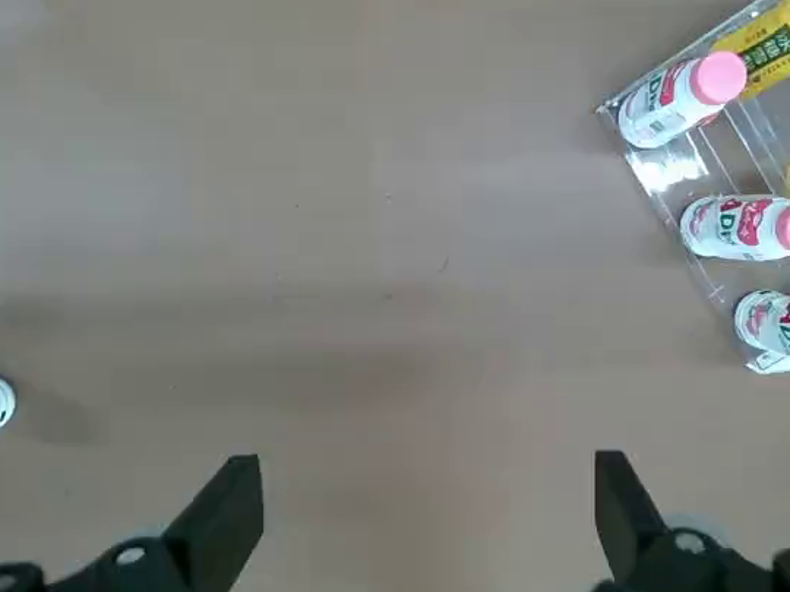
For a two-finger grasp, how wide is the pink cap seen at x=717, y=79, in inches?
Approximately 1.6 in
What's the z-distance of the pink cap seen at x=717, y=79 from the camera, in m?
Approximately 0.438 m
